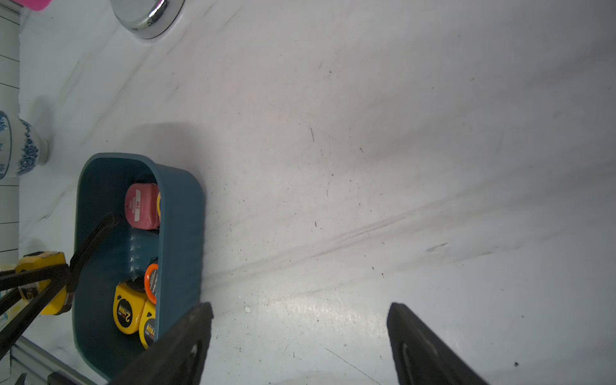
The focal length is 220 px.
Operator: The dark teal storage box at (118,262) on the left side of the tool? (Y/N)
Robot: Y
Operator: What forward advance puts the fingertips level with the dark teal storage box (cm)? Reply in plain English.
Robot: To be level with the dark teal storage box, the gripper must still advance 18 centimetres.
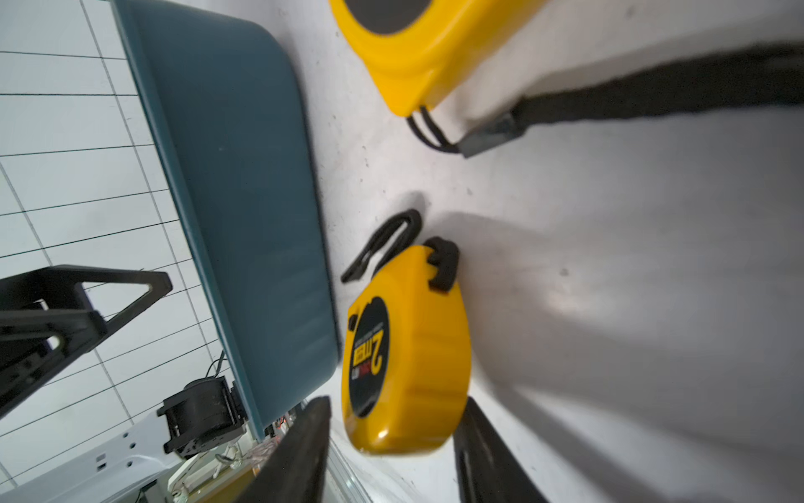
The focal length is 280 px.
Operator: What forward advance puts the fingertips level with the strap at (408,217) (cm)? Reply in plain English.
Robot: To be level with the strap at (408,217), the gripper must still advance 3 centimetres.
